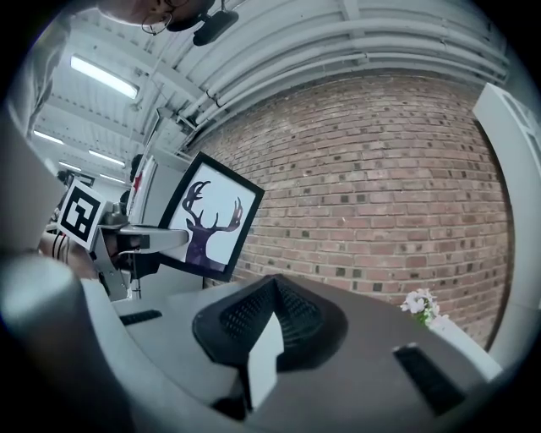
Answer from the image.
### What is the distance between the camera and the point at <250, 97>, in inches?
45 inches.

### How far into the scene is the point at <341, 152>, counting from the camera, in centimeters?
62 centimeters.

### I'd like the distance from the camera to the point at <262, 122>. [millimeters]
1020 millimeters.

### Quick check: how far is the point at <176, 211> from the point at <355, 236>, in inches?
25 inches.

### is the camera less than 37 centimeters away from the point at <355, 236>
No.

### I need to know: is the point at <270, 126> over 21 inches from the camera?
Yes.

